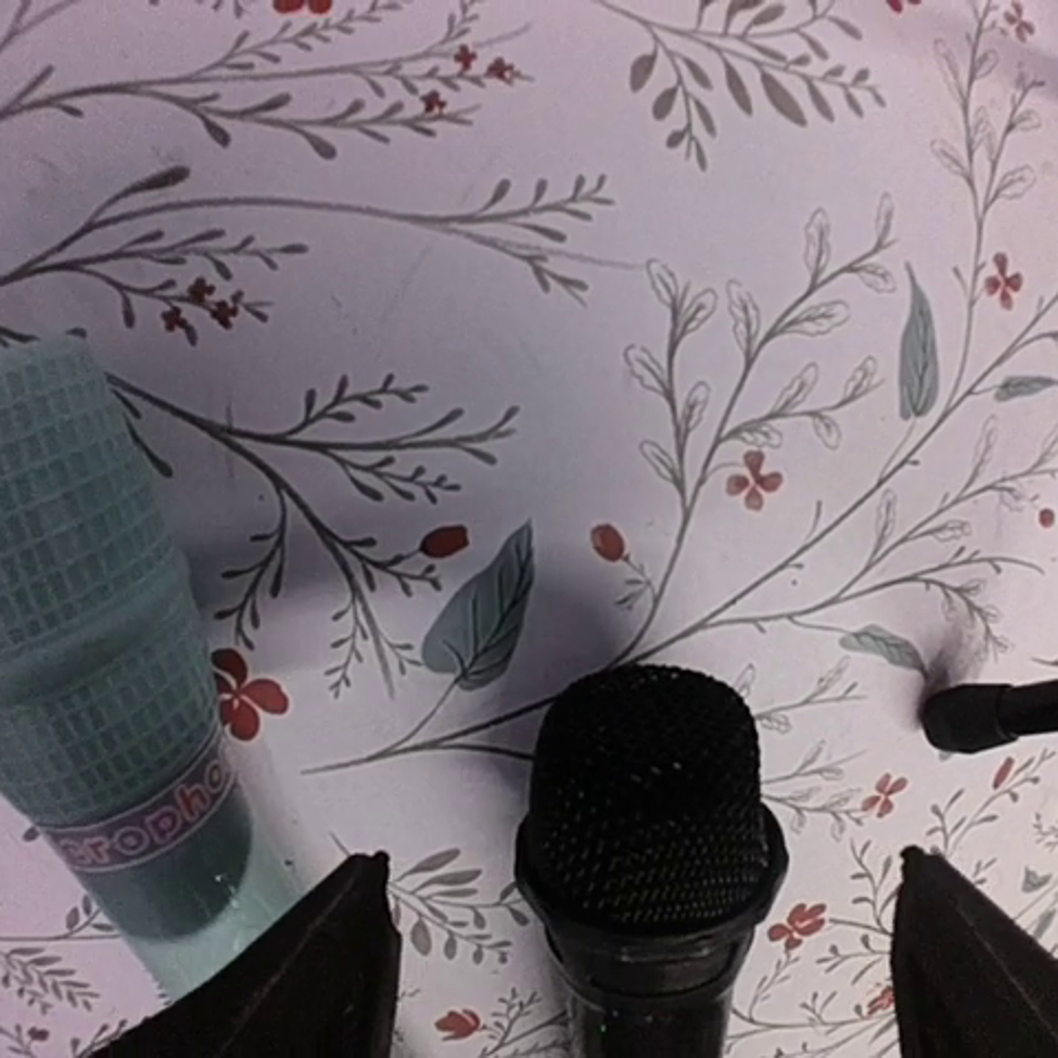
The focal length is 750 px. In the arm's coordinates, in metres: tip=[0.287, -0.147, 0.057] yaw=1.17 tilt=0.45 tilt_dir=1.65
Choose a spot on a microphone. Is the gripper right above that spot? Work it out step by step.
Microphone: pixel (651, 847)
Where the gripper would land: (602, 837)
Error right in the picture ~ 0.007 m
Error up in the picture ~ -0.001 m
Picture right, in the arm's axes = (cos(yaw), sin(yaw)) = (cos(1.17), sin(1.17)) = (0.390, 0.921)
Picture up, in the arm's axes = (-sin(yaw), cos(yaw)) = (-0.921, 0.390)
Move = error right * picture right + error up * picture up = 0.007 * (0.390, 0.921) + (-0.001) * (-0.921, 0.390) = (0.004, 0.006) m
Goal = tip + move = (0.287, -0.147) + (0.004, 0.006) = (0.291, -0.141) m
Length of the move = sqrt(0.004**2 + 0.006**2) = 0.007 m
Lined up (within 0.02 m)? 0.007 < 0.02, so yes
